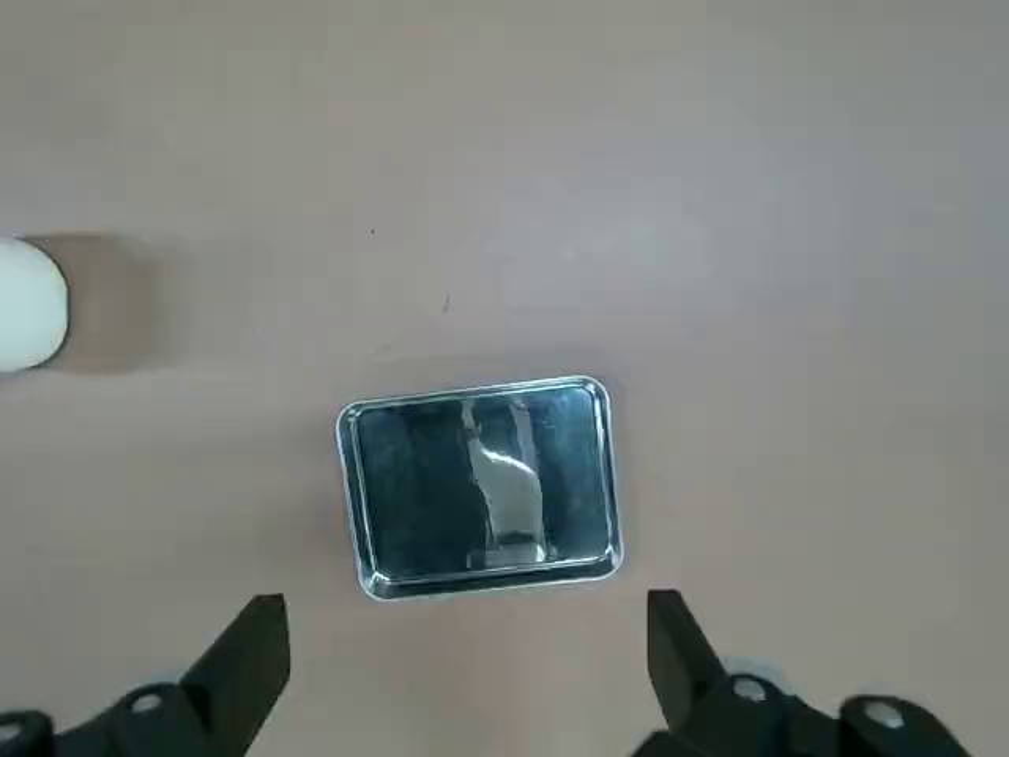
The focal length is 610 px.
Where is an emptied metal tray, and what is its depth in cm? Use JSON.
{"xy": [481, 488], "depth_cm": 60.6}
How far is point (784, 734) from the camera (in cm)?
8.7
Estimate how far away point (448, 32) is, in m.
0.568
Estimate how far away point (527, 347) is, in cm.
59.9
